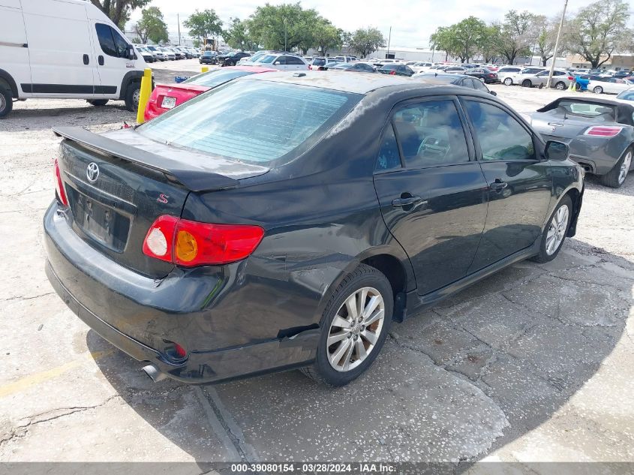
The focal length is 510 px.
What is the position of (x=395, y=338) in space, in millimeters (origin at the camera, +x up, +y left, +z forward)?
(-697, -537, 3512)

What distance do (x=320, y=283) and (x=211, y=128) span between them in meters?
1.20

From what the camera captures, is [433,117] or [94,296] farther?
[433,117]

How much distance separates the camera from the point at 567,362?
3414 mm

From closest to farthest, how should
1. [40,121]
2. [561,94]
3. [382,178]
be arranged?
[382,178], [40,121], [561,94]

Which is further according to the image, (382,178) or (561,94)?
(561,94)

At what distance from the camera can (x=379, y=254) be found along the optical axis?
9.12 feet

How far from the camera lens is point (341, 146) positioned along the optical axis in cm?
266

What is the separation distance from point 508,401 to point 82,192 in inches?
103

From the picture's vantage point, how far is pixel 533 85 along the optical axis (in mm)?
42969

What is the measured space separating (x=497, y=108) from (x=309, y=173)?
2.06 meters

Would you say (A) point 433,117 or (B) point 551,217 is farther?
(B) point 551,217

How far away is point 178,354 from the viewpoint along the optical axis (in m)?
2.24

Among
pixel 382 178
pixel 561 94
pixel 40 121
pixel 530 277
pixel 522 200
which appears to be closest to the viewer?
pixel 382 178

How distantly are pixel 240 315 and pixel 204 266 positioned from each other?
0.27 meters

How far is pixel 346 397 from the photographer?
2875 mm

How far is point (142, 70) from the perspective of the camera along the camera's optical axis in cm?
1294

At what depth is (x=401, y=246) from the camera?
2.90 meters

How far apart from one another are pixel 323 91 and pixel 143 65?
37.6ft

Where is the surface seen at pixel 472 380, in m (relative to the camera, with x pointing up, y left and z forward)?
(-0.87, -0.95, 3.11)

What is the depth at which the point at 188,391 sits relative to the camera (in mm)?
2822

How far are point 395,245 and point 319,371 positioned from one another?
0.80 metres

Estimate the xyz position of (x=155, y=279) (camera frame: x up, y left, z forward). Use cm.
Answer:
(-19, 72, 227)
